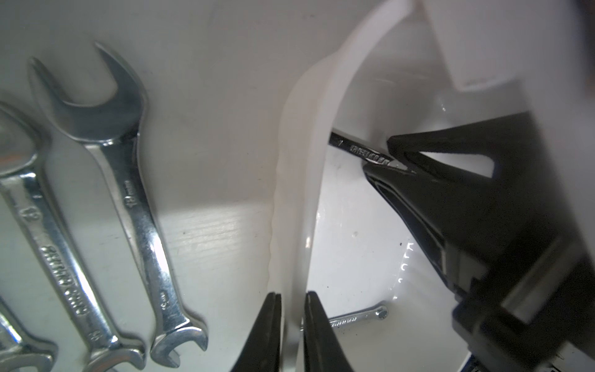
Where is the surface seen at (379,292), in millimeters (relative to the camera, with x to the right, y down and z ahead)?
(80, 97, 198)

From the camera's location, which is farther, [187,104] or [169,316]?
[169,316]

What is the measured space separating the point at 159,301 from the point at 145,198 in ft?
0.202

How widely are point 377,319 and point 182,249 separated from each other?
192 mm

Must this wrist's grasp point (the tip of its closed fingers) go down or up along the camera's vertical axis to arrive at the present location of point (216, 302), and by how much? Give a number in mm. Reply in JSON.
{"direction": "down", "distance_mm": 24}

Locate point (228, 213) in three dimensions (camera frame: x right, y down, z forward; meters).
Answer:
(-0.039, 0.016, 0.122)

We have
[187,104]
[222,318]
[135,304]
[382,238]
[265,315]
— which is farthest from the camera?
[382,238]

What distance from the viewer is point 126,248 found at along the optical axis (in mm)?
109

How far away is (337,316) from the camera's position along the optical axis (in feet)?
0.617

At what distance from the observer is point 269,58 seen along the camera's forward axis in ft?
0.342

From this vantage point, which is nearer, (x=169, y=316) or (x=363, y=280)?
(x=169, y=316)

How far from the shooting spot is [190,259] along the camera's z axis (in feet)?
0.405

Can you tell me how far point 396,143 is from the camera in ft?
0.433

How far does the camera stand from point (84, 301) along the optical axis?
0.357 ft

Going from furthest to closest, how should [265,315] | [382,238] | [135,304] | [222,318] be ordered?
[382,238], [222,318], [135,304], [265,315]

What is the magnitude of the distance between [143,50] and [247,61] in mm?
43

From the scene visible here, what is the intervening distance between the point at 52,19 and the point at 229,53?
62mm

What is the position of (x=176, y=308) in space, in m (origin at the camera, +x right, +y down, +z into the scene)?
(-0.073, 0.073, 0.129)

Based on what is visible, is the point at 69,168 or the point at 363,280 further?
the point at 363,280

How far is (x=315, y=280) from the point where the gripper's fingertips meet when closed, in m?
0.073

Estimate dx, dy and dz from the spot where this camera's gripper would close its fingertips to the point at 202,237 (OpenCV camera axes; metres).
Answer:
(-0.054, -0.021, 0.026)

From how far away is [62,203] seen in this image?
3.67 inches

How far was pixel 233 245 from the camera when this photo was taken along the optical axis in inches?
5.14

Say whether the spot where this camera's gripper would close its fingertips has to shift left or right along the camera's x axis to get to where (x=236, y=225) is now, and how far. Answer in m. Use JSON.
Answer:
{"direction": "left", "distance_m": 0.036}

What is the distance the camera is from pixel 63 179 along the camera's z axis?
0.298 ft

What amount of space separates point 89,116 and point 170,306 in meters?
0.105

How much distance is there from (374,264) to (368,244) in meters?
0.024
